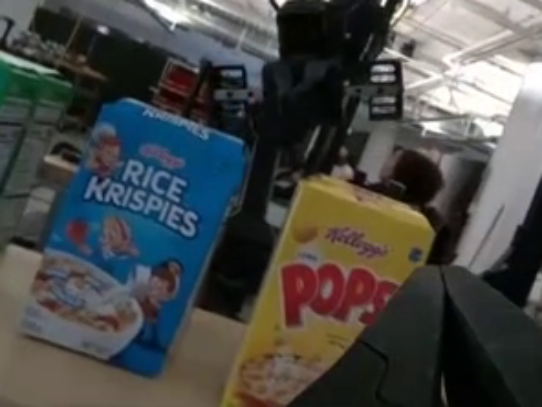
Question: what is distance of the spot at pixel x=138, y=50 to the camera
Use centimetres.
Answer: The spot at pixel x=138, y=50 sits about 554.7 centimetres away.

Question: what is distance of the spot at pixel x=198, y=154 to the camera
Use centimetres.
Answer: The spot at pixel x=198, y=154 sits about 31.1 centimetres away.

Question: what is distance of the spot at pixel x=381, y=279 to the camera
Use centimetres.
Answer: The spot at pixel x=381, y=279 sits about 29.7 centimetres away.

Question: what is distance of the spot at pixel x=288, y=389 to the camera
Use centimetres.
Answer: The spot at pixel x=288, y=389 sits about 30.1 centimetres away.

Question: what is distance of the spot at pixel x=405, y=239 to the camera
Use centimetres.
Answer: The spot at pixel x=405, y=239 sits about 29.5 centimetres away.

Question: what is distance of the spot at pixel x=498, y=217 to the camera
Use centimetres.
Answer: The spot at pixel x=498, y=217 sits about 529.9 centimetres away.

